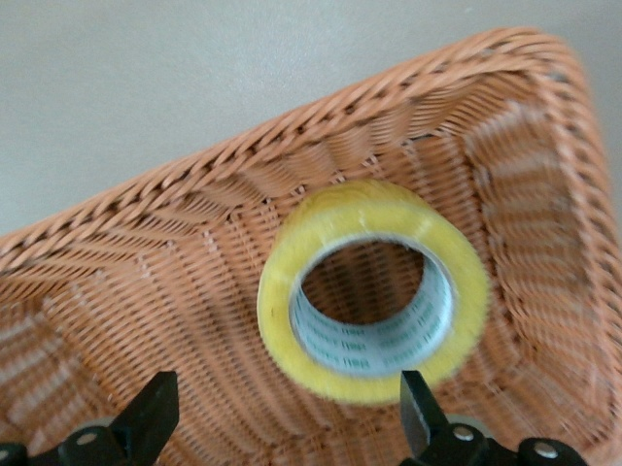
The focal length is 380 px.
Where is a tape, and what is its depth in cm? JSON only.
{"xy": [351, 363], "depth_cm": 20.3}
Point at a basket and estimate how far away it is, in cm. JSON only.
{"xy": [130, 285], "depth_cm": 23.2}
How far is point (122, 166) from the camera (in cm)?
21.6
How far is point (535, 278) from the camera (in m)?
0.21
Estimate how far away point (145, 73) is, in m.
0.20
